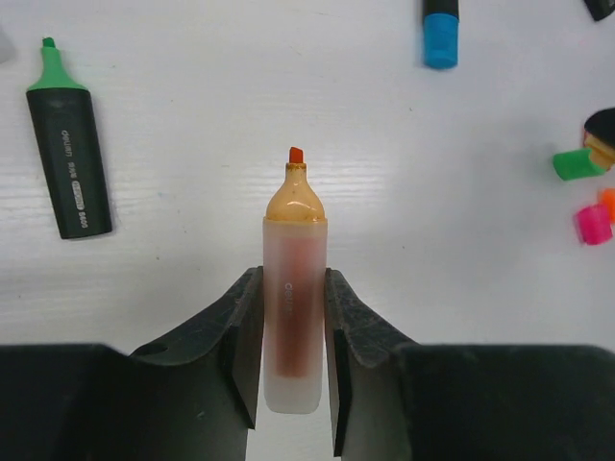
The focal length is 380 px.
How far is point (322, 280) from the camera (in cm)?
14.0
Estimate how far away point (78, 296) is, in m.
0.195
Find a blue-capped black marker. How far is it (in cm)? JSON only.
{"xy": [440, 13], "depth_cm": 26.1}
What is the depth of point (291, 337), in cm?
13.9
